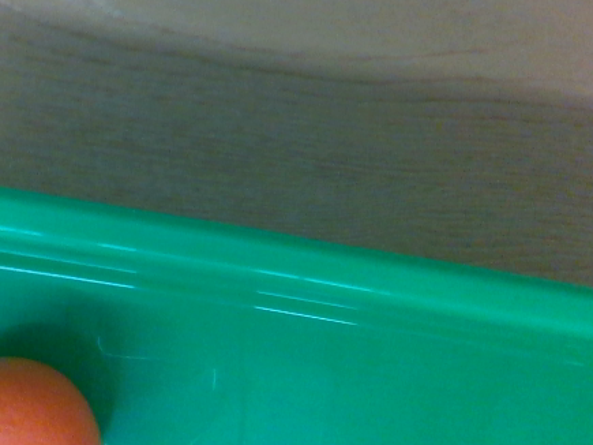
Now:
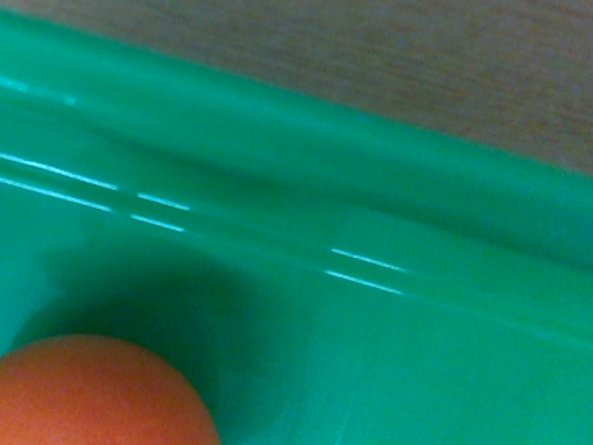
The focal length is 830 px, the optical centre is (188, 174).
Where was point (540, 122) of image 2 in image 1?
[303, 171]
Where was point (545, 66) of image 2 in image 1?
[302, 132]
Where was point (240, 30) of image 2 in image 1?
[89, 131]
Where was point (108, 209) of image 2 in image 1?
[9, 268]
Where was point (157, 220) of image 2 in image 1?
[45, 272]
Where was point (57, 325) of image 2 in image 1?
out of view
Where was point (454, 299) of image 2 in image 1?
[259, 301]
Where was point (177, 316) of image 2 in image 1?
[67, 338]
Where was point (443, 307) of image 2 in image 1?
[253, 308]
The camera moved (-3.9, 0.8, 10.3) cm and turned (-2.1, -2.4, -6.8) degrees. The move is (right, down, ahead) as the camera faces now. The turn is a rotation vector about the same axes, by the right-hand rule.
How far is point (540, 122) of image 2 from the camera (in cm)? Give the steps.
In image 1: (303, 171)
Lens distortion: small
With the camera's turn undone = (303, 171) rotated by (2.1, 2.4, 6.8) degrees = (340, 156)
Shift in x = 340 - 540 = -200 px
Pixels from centre = 340 - 188 = 152 px
Depth = (focal length × move right - pixels from centre × move ahead) / shift = (830 × (-3.9) - 152 × 10.3) / (-200) = (-3237 - 1565.6) / (-200) = -4802.6 / (-200) = 24.0 cm
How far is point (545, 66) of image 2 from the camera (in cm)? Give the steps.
In image 1: (302, 132)
Lens distortion: small
With the camera's turn undone = (302, 132) rotated by (2.1, 2.4, 6.8) degrees = (344, 117)
Shift in x = 344 - 545 = -201 px
Pixels from centre = 344 - 188 = 156 px
Depth = (focal length × move right - pixels from centre × move ahead) / shift = (830 × (-3.9) - 156 × 10.3) / (-201) = (-3237 - 1606.8) / (-201) = -4843.8 / (-201) = 24.1 cm
